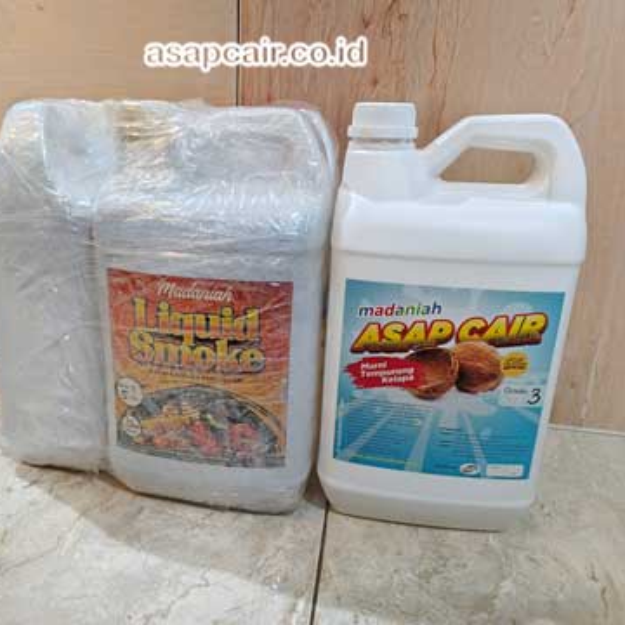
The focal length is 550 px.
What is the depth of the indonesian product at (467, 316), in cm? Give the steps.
Opposite edges: (472, 115), (434, 526)
True size ≈ 34.3 cm
Apparent size = sqrt((472 - 434)^2 + (526 - 115)^2) = 413 px
Distance = focal length * true size / apparent size = 550 * 34.3 / 413 = 45.7 cm
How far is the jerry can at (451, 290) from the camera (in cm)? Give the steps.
Opposite edges: (468, 116), (438, 527)
True size ≈ 34.2 cm
Apparent size = sqrt((468 - 438)^2 + (527 - 116)^2) = 412 px
Distance = focal length * true size / apparent size = 550 * 34.2 / 412 = 45.7 cm
